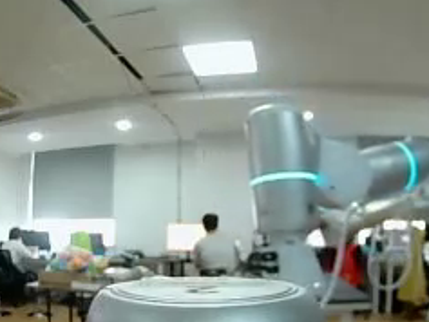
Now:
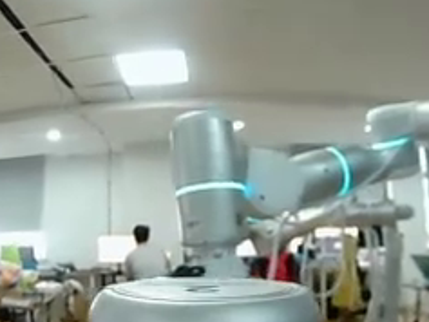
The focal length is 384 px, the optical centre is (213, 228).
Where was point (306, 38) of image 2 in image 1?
[372, 29]
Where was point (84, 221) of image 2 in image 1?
[154, 209]
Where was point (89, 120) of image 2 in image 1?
[159, 110]
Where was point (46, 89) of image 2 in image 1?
[115, 80]
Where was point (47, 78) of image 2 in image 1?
[116, 69]
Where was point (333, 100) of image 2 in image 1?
[401, 90]
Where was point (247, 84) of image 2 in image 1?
[315, 74]
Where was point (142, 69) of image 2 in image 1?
[210, 60]
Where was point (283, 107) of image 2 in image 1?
[351, 97]
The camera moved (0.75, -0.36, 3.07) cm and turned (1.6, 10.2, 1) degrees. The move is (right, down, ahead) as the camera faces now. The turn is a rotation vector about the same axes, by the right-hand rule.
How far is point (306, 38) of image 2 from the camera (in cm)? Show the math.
Same point in image 1: (372, 29)
Lens distortion: too large to triangulate
Estimated depth ~ 277.8 cm
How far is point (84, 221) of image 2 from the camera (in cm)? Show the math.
Same point in image 1: (154, 209)
Lens distortion: too large to triangulate
Estimated depth ~ 497.2 cm
